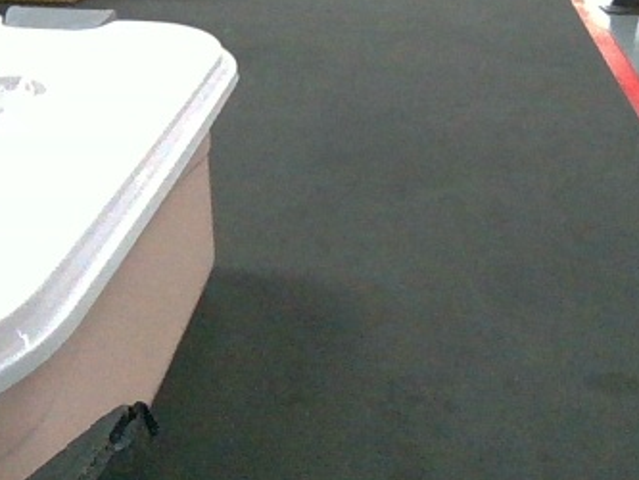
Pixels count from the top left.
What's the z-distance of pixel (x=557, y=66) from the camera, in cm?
90.6 cm.

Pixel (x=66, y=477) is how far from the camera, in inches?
3.5 in.

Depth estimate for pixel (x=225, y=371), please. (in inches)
17.4 in.

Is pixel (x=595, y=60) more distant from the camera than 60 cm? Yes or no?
Yes.

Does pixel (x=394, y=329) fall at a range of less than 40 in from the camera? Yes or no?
Yes.

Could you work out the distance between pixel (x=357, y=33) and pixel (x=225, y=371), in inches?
27.2 in.

